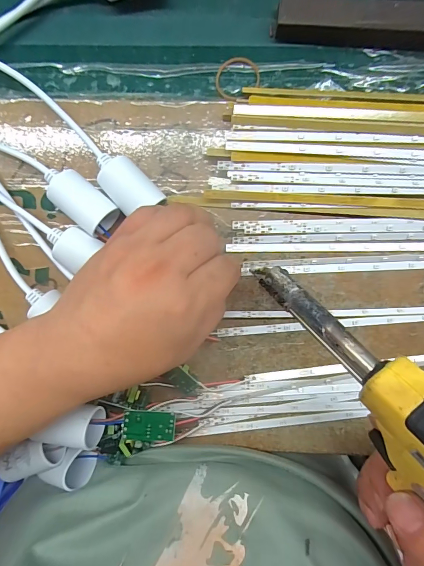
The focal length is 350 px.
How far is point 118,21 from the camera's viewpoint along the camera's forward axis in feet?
0.832

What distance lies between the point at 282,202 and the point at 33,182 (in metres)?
0.187

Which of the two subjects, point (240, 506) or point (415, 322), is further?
point (415, 322)

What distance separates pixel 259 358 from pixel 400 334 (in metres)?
0.106

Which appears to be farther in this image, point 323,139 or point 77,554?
point 323,139

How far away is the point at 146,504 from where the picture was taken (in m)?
0.220

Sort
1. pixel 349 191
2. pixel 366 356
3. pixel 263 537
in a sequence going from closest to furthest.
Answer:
1. pixel 366 356
2. pixel 263 537
3. pixel 349 191

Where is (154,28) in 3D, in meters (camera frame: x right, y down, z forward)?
(-0.042, -0.186, 0.253)

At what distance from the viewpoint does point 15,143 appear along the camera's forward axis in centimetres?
25.7

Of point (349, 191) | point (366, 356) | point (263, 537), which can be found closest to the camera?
point (366, 356)

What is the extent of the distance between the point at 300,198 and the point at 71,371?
18.6cm

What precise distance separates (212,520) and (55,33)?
14.11 inches

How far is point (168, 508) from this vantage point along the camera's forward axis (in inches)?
8.73

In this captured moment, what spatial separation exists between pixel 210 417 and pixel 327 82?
258 mm

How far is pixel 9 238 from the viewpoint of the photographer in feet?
0.857

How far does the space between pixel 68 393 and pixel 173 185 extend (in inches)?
6.21

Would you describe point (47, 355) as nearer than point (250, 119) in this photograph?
Yes

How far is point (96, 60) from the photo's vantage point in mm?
255

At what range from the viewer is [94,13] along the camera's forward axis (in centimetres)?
25.4

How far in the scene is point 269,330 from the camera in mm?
260

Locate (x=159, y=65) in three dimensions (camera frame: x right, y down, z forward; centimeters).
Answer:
(-3.9, -16.0, 25.4)

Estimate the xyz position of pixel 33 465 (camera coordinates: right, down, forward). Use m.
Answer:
(-0.125, 0.127, 0.242)

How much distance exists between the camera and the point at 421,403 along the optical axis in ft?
0.518
